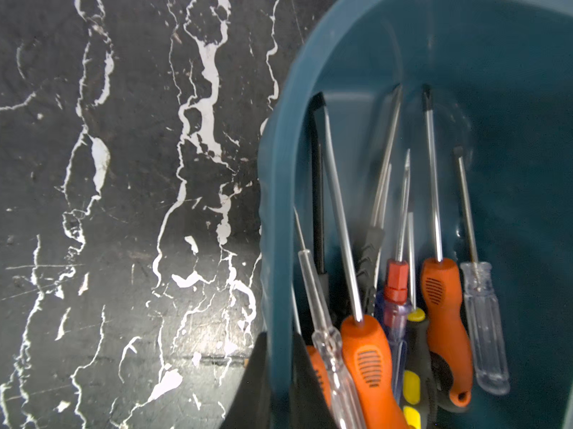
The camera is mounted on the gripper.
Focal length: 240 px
Query: How far from the camera would you say the point at (361, 178) is? (in cm)
Result: About 13.9 cm.
Query: Determine whether the point at (172, 250) is positioned at a distance of less than 30 cm from the camera.
Result: yes
Query: Would the point at (52, 309) be more than 5 cm from the camera in this shot?
Result: yes
Query: Taking depth into account, what's the distance between the point at (402, 312) and the point at (52, 309)? (in cm)
Result: 19.3 cm or so.
Query: Estimate the distance from the camera to the point at (468, 143). (in cm)
Result: Somewhere near 14.4 cm.
Query: camera to the point at (402, 312) distance pls
(in cm)
Result: It's about 13.7 cm away.
Query: How far is it from the point at (361, 178) over to the point at (172, 250)? (in cm)
Result: Straight line: 11.7 cm.
